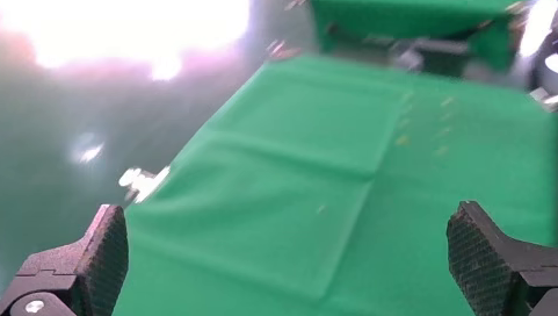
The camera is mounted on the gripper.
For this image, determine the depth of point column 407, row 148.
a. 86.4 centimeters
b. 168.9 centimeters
a. 86.4 centimeters
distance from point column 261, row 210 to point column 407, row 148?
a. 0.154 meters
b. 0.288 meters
b. 0.288 meters
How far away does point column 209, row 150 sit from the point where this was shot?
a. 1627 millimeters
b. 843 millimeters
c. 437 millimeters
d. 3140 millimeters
b. 843 millimeters
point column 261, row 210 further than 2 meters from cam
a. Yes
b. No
b. No
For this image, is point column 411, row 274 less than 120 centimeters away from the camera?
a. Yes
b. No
a. Yes
